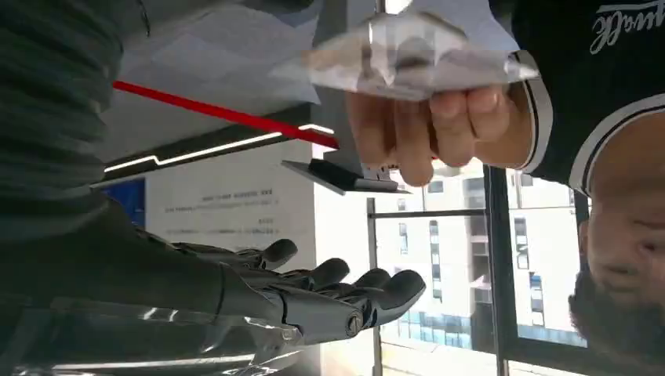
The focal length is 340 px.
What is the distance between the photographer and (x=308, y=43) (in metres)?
2.311

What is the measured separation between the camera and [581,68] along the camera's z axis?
521 mm

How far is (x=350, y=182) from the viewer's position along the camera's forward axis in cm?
114.9

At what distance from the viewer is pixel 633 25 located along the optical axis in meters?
0.500

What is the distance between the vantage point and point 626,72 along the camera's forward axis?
499mm

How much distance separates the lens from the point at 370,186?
3.946 ft

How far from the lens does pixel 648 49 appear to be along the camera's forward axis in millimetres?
495

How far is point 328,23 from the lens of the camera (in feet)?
4.403

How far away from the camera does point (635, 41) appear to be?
1.638ft
